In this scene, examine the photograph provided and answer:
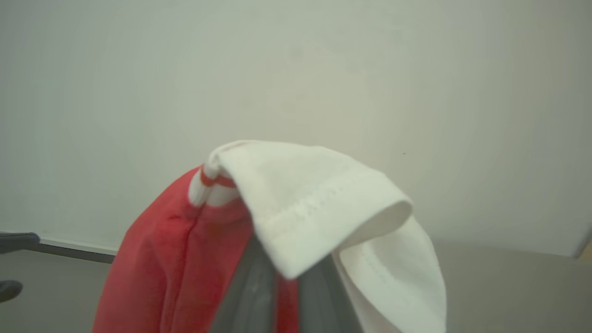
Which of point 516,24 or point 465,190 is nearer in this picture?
point 516,24

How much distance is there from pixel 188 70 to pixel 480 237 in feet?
3.411

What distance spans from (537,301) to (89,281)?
1.141 metres

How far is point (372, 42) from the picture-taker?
54.9 centimetres

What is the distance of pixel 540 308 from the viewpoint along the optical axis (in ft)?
1.279

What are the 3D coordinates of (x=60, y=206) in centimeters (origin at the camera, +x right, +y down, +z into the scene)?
(-76.2, 6.9, 68.8)

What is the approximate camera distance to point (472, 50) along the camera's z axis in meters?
0.544

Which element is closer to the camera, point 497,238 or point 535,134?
point 535,134

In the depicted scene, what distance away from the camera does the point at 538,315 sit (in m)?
0.375

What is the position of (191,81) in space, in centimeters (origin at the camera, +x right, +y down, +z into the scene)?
(-27.2, -27.1, 58.0)

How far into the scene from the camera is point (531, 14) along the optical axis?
1.566 feet

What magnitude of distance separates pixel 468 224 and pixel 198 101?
920mm

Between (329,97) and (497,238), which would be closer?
(329,97)

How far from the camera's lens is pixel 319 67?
0.571m

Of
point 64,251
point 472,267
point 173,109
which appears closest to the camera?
point 472,267

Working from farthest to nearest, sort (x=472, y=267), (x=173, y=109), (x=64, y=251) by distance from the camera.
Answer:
1. (x=64, y=251)
2. (x=173, y=109)
3. (x=472, y=267)

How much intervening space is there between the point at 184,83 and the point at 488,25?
783 mm

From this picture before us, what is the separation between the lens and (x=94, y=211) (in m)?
0.697

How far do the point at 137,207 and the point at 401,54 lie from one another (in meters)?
0.874

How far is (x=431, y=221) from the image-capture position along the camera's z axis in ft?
2.366

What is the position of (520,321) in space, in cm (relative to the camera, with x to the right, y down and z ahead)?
(38.7, 23.6, 35.8)

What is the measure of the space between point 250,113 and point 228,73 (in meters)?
0.113

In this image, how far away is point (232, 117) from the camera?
0.612 metres
